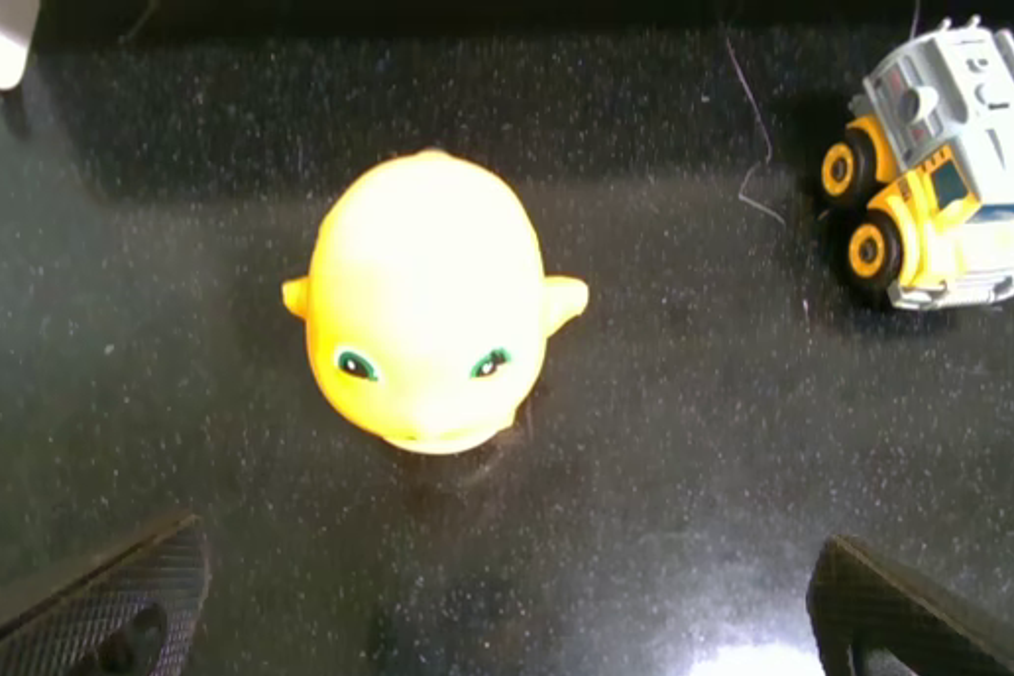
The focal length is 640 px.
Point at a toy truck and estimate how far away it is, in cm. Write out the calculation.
Location: (952, 164)
Edge pixels: (910, 43), (983, 304)
Apparent size = √((983 − 910)² + (304 − 43)²) = 271 px
True size ≈ 11.0 cm
Distance from the camera = focal length × true size / apparent size = 640 × 11.0 / 271 = 26.0 cm
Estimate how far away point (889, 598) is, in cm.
7.7
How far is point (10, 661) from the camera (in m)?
0.063
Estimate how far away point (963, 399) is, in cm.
26.9
